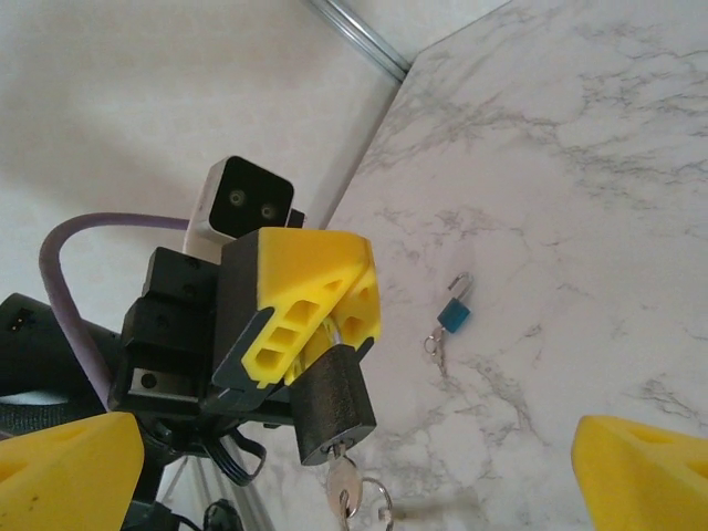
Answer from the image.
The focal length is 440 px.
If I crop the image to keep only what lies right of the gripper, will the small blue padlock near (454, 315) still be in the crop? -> Yes
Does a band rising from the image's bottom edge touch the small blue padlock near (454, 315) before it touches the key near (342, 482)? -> No
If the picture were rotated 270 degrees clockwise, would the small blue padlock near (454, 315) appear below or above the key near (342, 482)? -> Above
